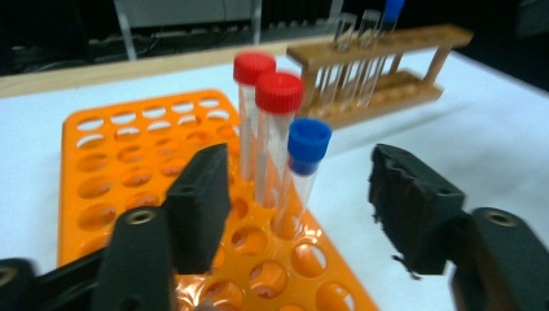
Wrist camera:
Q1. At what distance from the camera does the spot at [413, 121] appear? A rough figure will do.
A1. Its depth is about 34 cm.

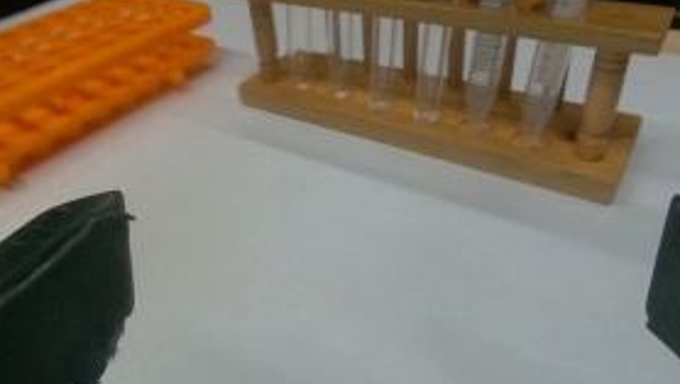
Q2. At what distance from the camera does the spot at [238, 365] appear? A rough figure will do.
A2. Its depth is about 20 cm.

